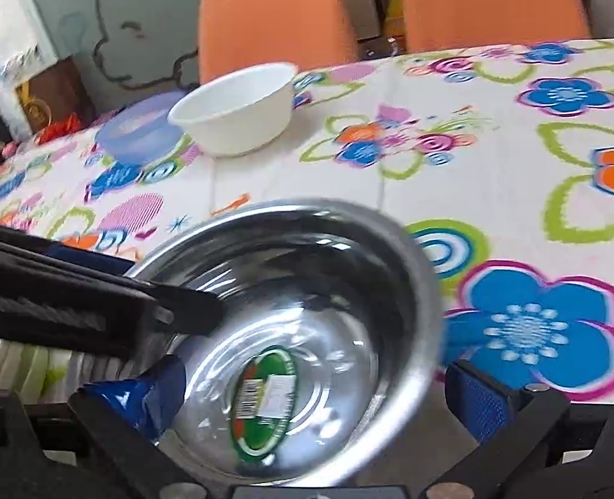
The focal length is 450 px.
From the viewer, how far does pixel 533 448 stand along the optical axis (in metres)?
0.066

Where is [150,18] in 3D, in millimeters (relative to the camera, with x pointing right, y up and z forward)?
(-572, 838, 1436)

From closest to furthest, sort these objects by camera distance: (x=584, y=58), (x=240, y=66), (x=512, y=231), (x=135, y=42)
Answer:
(x=512, y=231), (x=584, y=58), (x=240, y=66), (x=135, y=42)

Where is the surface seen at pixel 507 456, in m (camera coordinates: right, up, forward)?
(0.032, -0.034, 0.064)

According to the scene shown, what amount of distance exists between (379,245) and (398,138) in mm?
187

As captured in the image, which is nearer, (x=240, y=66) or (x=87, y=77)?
(x=240, y=66)

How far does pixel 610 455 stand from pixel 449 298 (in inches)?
5.53

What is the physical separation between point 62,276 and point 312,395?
92 millimetres

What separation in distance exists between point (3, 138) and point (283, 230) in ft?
7.571

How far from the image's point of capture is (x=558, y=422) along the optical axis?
0.243 feet

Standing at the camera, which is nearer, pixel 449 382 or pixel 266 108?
pixel 449 382

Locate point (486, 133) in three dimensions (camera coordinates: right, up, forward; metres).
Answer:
(0.125, 0.081, 0.295)

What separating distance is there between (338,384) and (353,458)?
53 mm

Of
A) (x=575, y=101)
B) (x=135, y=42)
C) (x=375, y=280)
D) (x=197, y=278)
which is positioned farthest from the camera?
(x=135, y=42)

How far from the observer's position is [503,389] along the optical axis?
0.097 metres

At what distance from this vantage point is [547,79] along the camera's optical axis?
0.339 meters

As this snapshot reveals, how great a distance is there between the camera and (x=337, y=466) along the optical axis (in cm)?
9.9

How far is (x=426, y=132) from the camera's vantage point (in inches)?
12.54

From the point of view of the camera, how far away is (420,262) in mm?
141

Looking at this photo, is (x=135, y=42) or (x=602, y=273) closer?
(x=602, y=273)

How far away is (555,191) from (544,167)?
0.026 metres

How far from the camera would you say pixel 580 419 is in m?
0.077

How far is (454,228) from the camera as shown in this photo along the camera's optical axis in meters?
0.230
